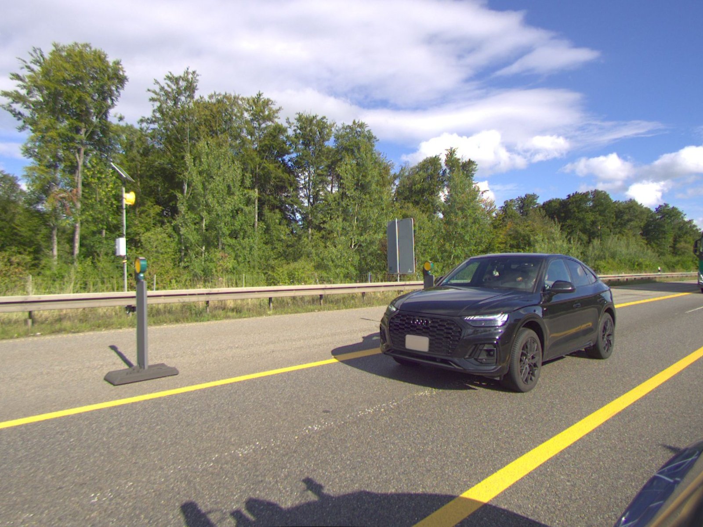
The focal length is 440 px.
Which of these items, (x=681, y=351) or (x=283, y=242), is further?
(x=283, y=242)

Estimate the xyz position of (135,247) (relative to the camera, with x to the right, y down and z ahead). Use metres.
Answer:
(-11.86, -0.83, 23.15)

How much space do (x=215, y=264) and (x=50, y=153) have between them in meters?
36.3

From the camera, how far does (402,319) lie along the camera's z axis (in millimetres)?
5737

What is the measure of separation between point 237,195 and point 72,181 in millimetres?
34683

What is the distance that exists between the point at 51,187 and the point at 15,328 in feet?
153

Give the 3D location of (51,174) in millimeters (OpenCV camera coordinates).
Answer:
(-33163, -9506, 45680)

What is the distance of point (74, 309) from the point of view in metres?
10.1

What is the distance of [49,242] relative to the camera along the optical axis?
4810 centimetres

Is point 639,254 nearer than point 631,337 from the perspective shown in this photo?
No

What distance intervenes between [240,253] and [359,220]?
1065cm

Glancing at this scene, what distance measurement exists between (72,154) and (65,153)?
749 mm

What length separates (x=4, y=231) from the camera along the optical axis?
64.5 meters

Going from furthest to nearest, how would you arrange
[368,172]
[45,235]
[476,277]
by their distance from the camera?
[45,235] → [368,172] → [476,277]

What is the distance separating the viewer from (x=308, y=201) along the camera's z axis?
68494mm

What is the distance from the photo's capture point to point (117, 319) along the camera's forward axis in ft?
30.8

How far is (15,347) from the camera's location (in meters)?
6.84

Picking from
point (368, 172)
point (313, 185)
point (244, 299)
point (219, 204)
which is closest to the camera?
point (244, 299)

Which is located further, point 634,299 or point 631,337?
point 634,299

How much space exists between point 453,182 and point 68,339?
3637 cm

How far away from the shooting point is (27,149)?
4813 centimetres

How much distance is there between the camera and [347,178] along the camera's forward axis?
31059mm

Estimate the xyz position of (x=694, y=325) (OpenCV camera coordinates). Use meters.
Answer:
(8.15, 1.43, 11.11)
